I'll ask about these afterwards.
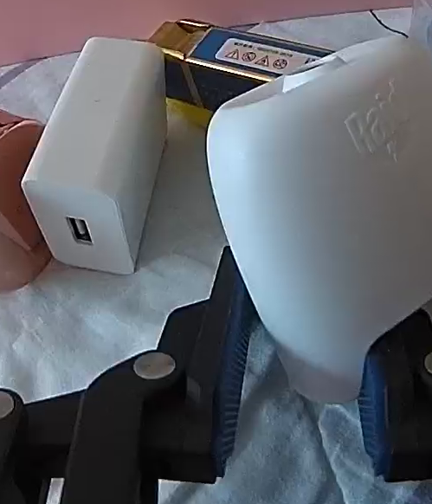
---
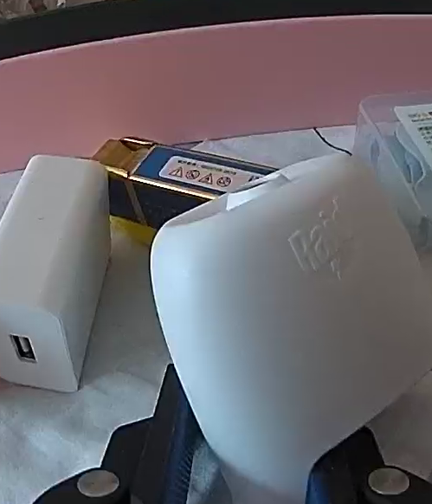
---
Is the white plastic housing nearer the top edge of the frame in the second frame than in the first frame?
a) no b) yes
a
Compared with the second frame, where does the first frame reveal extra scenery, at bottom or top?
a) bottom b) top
a
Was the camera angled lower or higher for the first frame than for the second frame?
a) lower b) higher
a
